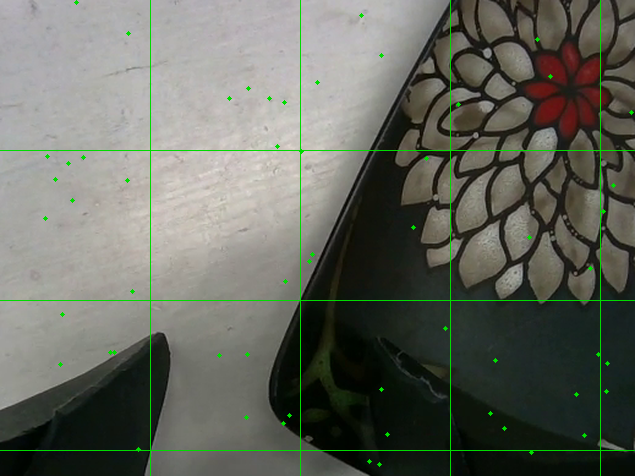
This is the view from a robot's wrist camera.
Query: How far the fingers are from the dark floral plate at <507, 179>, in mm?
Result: 95
